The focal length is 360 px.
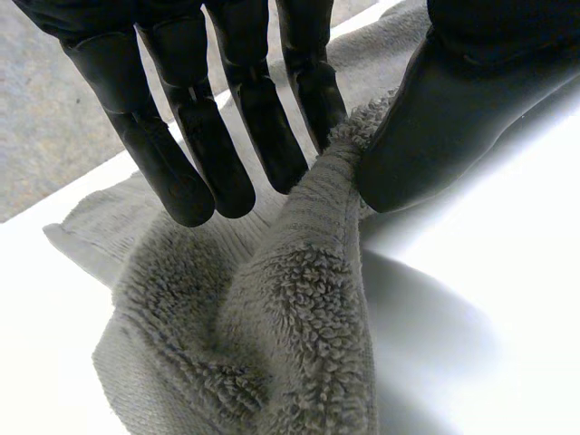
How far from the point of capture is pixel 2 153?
20.61 inches

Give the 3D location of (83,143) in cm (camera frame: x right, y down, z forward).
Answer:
(-34.0, -12.6, 57.9)

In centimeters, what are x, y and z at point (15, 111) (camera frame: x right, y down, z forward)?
(-40.7, -16.1, 52.1)

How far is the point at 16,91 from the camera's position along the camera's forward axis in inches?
20.33

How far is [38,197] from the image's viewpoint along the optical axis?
559 millimetres

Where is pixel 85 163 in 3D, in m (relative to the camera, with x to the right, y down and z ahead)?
(-0.341, -0.095, 0.587)

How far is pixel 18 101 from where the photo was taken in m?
0.520

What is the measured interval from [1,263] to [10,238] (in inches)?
3.52

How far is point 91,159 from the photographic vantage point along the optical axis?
0.591m

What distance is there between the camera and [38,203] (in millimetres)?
553

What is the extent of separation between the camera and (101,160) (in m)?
0.599

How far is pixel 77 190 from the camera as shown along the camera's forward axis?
1.739 ft

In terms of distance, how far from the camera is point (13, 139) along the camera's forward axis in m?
0.527
